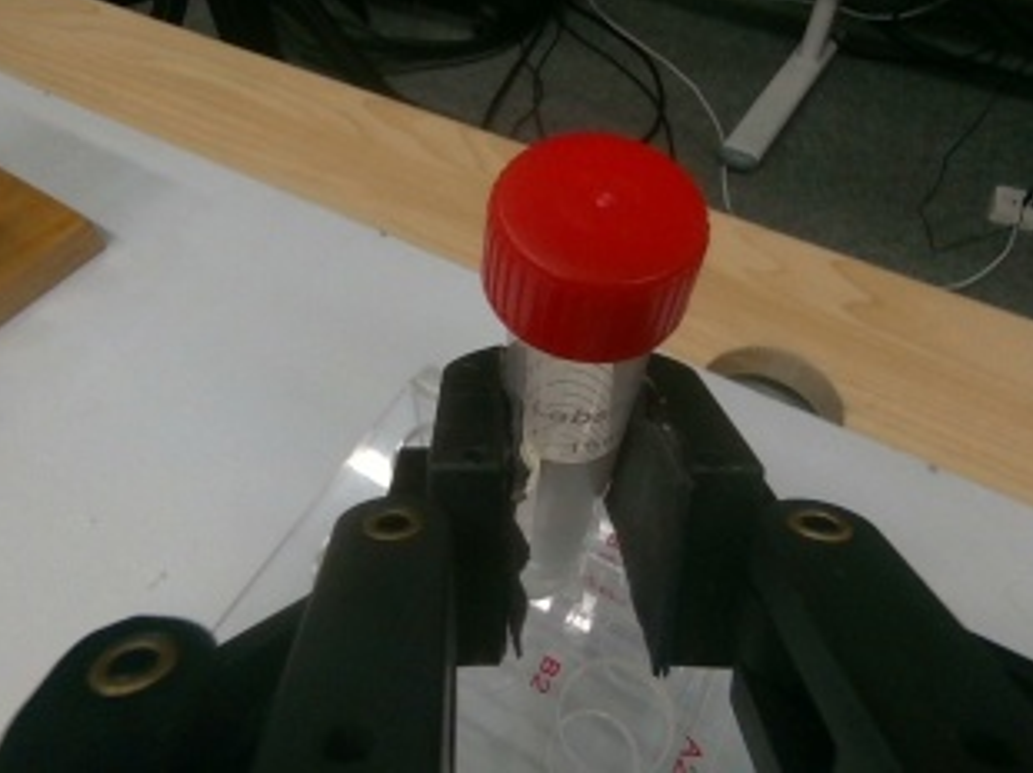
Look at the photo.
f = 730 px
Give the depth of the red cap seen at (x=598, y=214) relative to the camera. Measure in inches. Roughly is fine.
It's roughly 2 in from the lens.
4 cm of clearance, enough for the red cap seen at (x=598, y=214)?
yes
